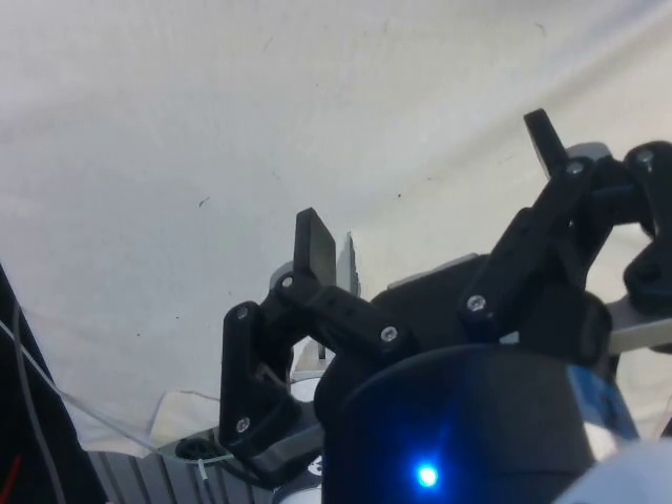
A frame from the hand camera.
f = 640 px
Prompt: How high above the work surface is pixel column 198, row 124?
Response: Approx. 0.0 cm.

